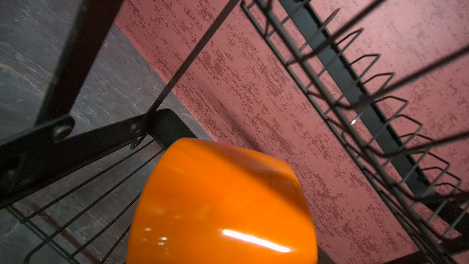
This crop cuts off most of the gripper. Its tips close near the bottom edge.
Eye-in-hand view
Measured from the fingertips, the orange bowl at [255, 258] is 4.1 cm away.
